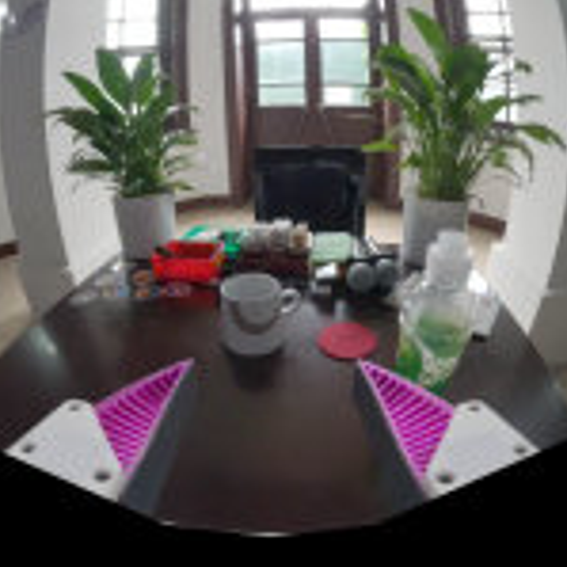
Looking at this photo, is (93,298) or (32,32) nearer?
(93,298)

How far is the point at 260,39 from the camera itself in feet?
10.06

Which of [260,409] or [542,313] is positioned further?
[542,313]

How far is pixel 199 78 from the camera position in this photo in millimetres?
3112

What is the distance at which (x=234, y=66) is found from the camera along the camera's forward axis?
3.05 metres

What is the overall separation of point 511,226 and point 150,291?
1.46 metres

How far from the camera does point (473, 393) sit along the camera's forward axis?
0.31m

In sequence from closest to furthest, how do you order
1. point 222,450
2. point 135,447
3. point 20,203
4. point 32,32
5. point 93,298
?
point 135,447 < point 222,450 < point 93,298 < point 32,32 < point 20,203

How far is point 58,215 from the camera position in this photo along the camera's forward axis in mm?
1089

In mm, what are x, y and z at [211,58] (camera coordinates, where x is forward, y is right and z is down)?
(3013, -801, -2461)

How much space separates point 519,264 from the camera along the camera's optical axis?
114.4 centimetres

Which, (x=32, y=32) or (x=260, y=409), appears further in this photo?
(x=32, y=32)

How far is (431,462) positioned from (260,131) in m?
4.03

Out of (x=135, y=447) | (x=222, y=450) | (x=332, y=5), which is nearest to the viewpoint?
(x=135, y=447)

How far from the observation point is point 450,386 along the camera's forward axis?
0.33 m

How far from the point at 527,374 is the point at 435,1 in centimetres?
384.8

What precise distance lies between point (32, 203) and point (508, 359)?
1.58m

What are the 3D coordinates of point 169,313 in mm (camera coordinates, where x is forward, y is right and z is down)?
(474, -168, 49)

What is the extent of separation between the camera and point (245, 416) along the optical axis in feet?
1.01

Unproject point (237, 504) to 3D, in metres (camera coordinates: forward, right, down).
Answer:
(0.218, -0.033, 0.179)

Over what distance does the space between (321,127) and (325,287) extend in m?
3.53

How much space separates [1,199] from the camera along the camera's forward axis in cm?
229.2

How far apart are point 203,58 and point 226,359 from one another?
12.302ft
